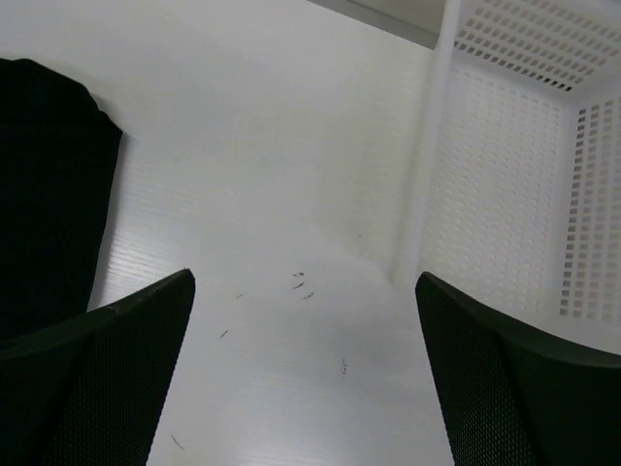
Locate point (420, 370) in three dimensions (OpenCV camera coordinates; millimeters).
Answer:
(103, 142, 384)

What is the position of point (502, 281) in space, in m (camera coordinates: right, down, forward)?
(0.201, 0.056, 0.416)

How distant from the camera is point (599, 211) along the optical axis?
41.6 centimetres

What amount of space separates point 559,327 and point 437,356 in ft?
1.217

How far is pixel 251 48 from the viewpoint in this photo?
384mm

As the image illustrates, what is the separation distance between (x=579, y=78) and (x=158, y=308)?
0.517 m

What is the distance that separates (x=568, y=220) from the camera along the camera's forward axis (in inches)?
17.48

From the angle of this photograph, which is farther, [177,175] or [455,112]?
[455,112]

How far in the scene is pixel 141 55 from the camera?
1.169 feet

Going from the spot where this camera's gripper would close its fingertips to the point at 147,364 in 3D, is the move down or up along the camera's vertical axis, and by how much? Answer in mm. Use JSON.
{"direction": "down", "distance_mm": 20}

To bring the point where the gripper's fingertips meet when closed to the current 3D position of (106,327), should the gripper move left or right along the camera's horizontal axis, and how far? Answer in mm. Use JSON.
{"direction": "left", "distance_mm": 45}

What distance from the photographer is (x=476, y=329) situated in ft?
0.302

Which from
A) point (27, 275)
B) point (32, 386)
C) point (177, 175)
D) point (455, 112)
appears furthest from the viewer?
point (455, 112)

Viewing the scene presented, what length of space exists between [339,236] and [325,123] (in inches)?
4.60

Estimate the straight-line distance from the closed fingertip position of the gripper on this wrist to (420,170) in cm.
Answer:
22.3

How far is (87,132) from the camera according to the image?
31.5cm

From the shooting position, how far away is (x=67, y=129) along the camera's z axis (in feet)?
1.014

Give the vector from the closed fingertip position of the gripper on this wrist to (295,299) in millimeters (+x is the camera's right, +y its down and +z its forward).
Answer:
(-17, 47, 213)

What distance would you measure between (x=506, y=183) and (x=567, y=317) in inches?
6.32

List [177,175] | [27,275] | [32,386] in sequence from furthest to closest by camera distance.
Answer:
[177,175], [27,275], [32,386]

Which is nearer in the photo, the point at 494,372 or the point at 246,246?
the point at 494,372

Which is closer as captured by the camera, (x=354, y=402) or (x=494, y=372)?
(x=494, y=372)

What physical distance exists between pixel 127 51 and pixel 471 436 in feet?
1.323

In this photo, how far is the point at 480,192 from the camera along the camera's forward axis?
422 millimetres

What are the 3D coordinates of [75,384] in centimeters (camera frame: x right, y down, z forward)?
(-5.1, 3.2, 7.8)

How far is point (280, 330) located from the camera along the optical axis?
1.166ft

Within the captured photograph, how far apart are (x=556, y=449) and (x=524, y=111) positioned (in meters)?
0.471
